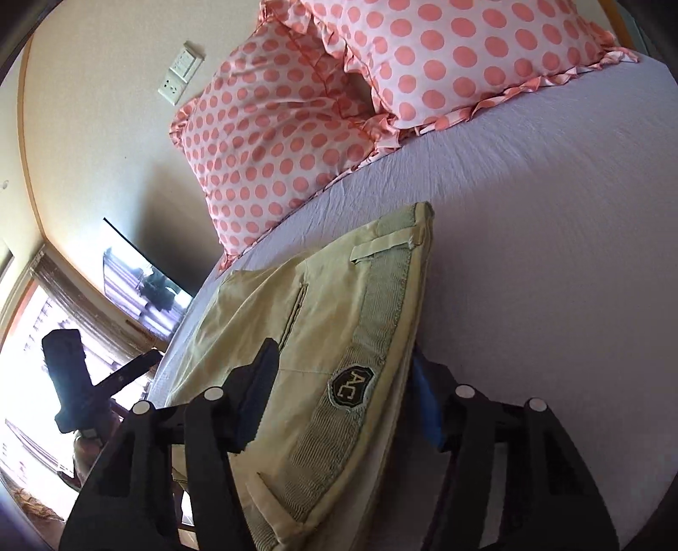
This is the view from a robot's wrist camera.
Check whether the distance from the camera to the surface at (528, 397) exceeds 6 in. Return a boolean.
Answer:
false
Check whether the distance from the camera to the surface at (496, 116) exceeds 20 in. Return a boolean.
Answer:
false
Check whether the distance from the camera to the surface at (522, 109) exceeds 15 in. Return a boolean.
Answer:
false
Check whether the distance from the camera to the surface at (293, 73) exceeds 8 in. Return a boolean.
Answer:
true
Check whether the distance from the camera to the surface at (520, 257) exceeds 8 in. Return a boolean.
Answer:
false
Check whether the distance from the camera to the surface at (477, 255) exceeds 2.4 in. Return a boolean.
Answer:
true
